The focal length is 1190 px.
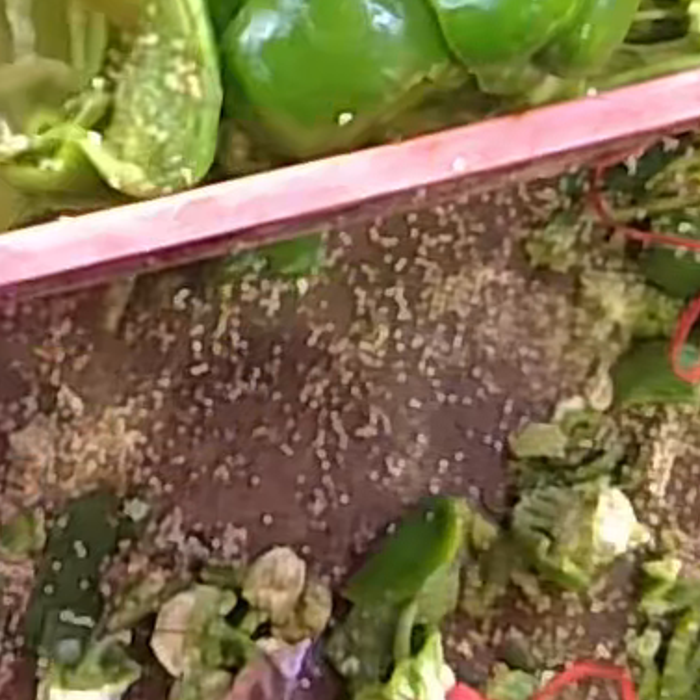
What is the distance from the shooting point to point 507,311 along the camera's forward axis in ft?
2.263

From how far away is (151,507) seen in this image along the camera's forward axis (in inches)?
26.26

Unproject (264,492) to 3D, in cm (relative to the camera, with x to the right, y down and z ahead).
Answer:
(-4.9, 8.1, 67.7)

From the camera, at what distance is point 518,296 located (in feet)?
2.267

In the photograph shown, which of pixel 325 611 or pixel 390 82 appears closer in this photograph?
pixel 390 82

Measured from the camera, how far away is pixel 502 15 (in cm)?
35.9

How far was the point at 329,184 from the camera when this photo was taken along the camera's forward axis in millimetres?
391

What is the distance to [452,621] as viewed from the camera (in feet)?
2.232

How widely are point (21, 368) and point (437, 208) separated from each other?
0.252 meters

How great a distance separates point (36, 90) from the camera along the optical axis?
16.08 inches

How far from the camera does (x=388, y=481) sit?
68.4 centimetres

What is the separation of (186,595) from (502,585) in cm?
17.5

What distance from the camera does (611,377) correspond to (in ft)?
2.263

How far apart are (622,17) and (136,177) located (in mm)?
167

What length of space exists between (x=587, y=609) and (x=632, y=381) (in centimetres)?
13.4

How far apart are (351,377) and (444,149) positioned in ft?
0.998

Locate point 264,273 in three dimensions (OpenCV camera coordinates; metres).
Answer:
(-0.049, -0.043, 0.675)

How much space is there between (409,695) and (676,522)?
18.9cm

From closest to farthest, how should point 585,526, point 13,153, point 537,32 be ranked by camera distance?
1. point 537,32
2. point 13,153
3. point 585,526

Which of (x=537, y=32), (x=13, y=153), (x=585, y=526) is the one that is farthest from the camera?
(x=585, y=526)

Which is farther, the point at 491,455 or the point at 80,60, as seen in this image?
the point at 491,455

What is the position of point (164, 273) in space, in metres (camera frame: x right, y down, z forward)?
(-0.104, -0.043, 0.663)
